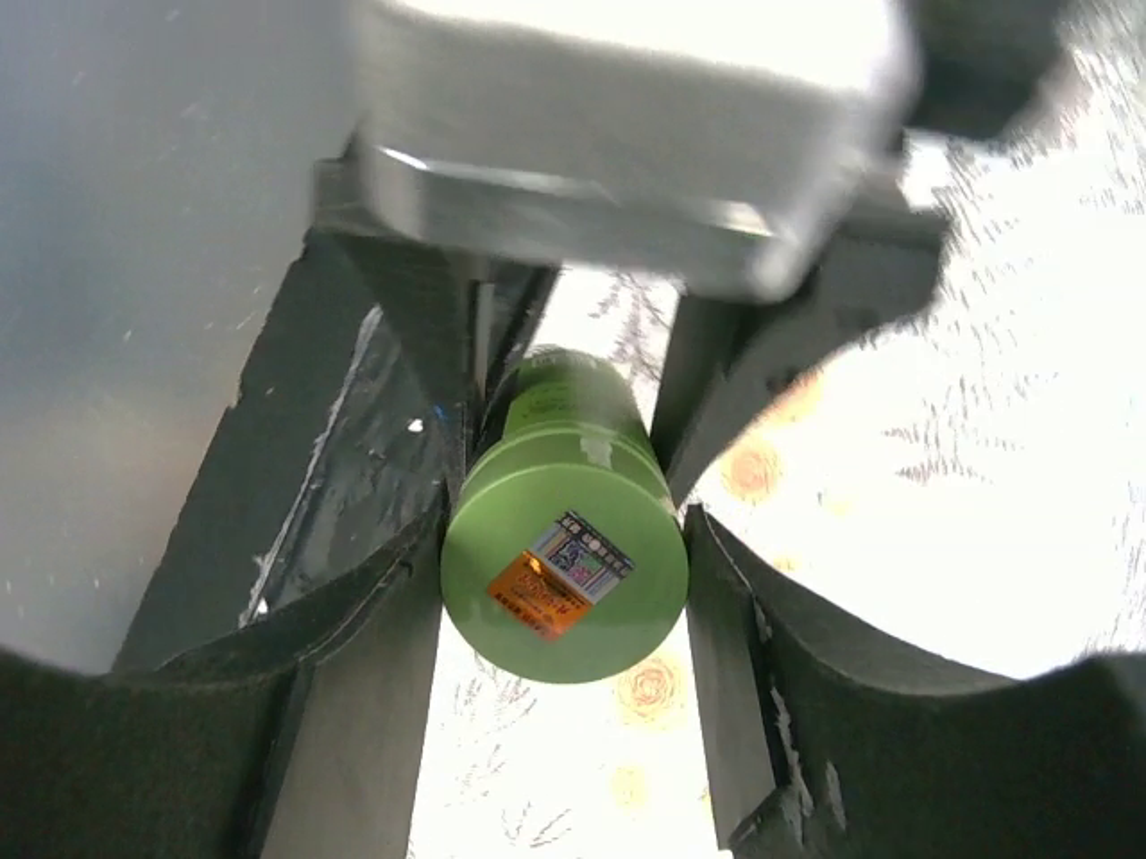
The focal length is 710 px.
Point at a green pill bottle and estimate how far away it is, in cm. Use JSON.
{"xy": [563, 550], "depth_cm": 13.4}
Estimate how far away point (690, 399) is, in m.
0.16
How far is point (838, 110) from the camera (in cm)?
5.0
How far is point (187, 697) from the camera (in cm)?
4.7
